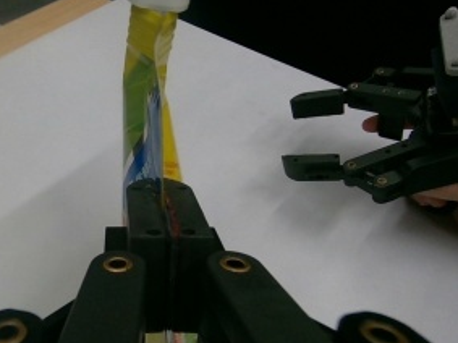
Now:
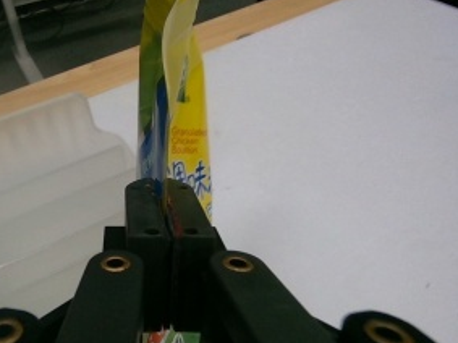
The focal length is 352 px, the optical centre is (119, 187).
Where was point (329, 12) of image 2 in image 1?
[66, 31]
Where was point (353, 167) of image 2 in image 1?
[50, 233]
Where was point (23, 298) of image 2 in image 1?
out of view
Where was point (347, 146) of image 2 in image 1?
[48, 205]
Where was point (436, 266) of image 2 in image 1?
out of view
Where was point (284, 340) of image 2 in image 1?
on the gripper
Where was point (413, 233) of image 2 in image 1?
hidden
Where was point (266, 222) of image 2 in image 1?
out of view
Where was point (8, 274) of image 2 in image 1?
out of view
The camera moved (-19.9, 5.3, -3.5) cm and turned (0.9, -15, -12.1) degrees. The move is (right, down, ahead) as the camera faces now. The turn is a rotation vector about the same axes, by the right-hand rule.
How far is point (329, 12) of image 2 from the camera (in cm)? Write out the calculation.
Match in image 1: (66, 31)
Lens distortion: small
With the camera's turn undone = (66, 31) rotated by (-0.9, 15, 12.1) degrees = (191, 39)
Shift in x = 191 - 329 = -138 px
Pixels from centre = 191 - 119 = 72 px
Depth = (focal length * move right - pixels from centre * move ahead) / shift = (352 * (-19.9) - 72 * (-3.5)) / (-138) = (-7004.8 - (-252)) / (-138) = -6752.8 / (-138) = 48.9 cm
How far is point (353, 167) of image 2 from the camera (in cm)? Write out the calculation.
Match in image 1: (50, 233)
Lens distortion: small
With the camera's turn undone = (50, 233) rotated by (-0.9, 15, 12.1) degrees = (134, 232)
Shift in x = 134 - 353 = -219 px
Pixels from centre = 134 - 119 = 15 px
Depth = (focal length * move right - pixels from centre * move ahead) / shift = (352 * (-19.9) - 15 * (-3.5)) / (-219) = (-7004.8 - (-52.5)) / (-219) = -6952.3 / (-219) = 31.7 cm
